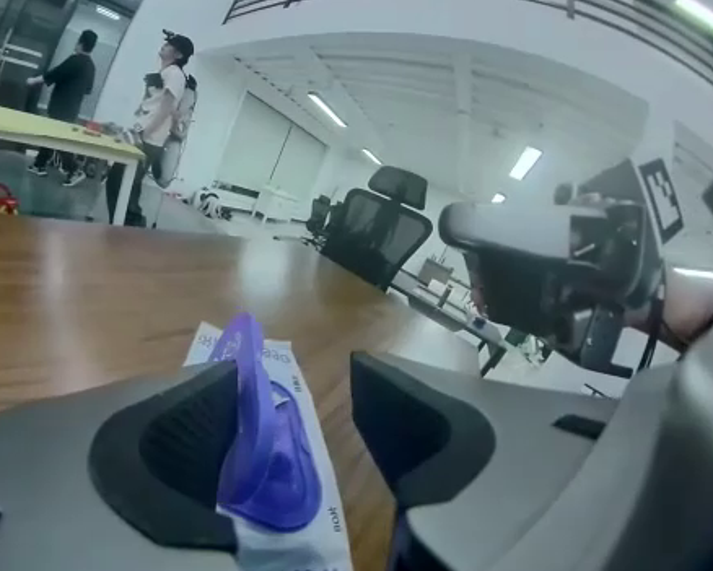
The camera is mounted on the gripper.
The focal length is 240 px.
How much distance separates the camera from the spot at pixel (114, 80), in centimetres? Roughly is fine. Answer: 151 cm.
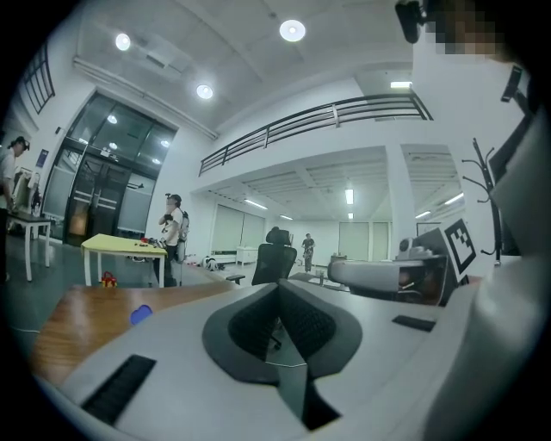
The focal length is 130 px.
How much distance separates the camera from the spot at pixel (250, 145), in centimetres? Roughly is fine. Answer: 288 cm.
